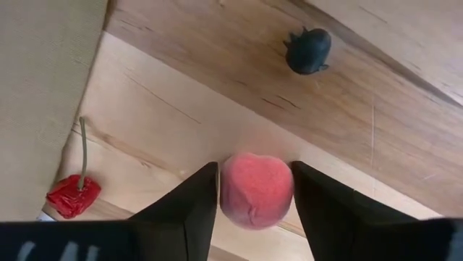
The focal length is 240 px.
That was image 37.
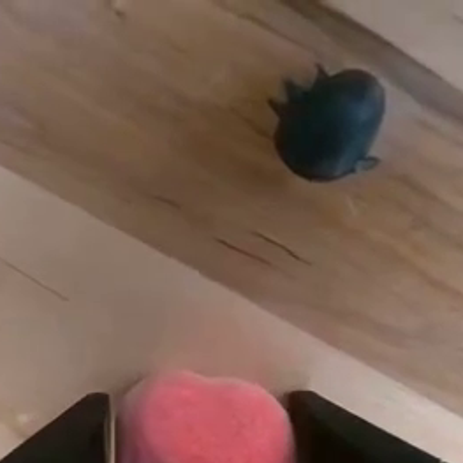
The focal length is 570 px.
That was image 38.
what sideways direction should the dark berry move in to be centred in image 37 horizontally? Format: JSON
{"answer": "left"}

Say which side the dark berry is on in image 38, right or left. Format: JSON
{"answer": "right"}

